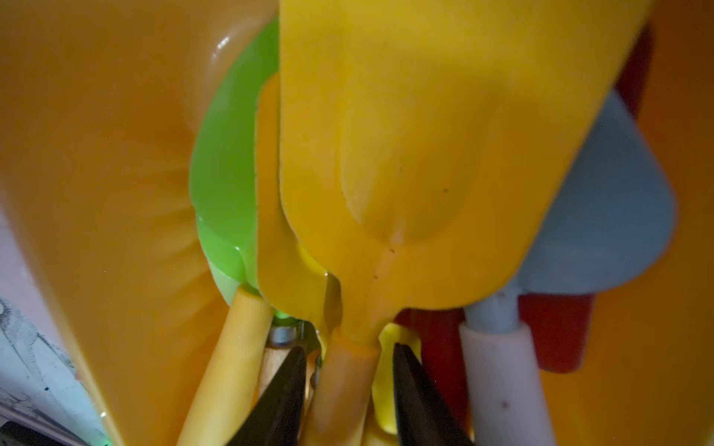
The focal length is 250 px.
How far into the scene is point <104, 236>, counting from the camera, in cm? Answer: 7.3 centimeters
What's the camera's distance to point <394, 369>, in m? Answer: 0.087 meters
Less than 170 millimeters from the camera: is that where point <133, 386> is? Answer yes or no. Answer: yes
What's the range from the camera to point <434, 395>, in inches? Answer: 2.7 inches
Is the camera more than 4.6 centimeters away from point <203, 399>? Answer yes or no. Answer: yes
